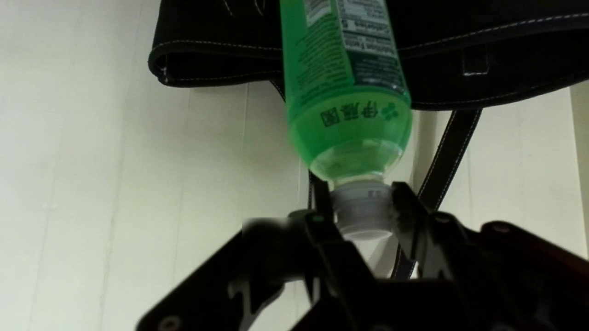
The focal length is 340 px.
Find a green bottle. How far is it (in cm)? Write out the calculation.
Position in the image: (344, 92)
Edges: (287, 121), (412, 113)
Apparent size = √((412 - 287)² + (121 - 113)²) = 125 px
Real size ≈ 6.1 cm
Depth = focal length · real size / apparent size = 340 · 6.1 / 125 = 16.6 cm
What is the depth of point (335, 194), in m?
0.161
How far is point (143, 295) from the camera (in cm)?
43.0
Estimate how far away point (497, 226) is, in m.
0.120
